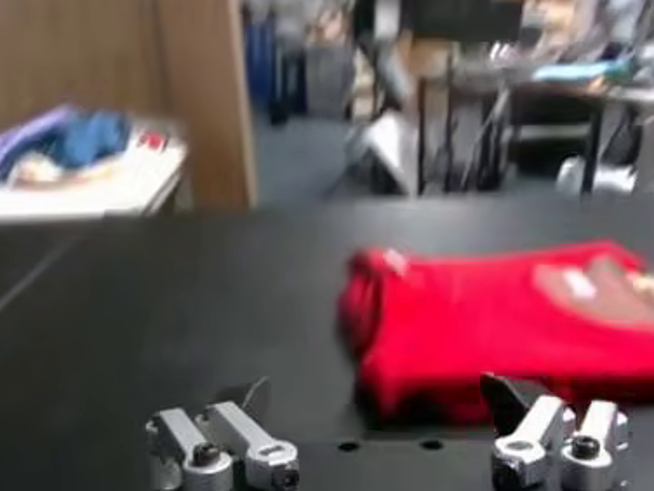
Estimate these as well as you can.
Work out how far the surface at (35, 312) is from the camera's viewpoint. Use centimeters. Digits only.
48.0
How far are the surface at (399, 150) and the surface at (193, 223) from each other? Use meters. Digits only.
2.884
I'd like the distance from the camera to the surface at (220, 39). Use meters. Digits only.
1.072
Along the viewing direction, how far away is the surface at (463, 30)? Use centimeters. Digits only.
219.2
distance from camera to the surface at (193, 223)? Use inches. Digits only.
26.6
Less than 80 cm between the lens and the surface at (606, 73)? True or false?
false
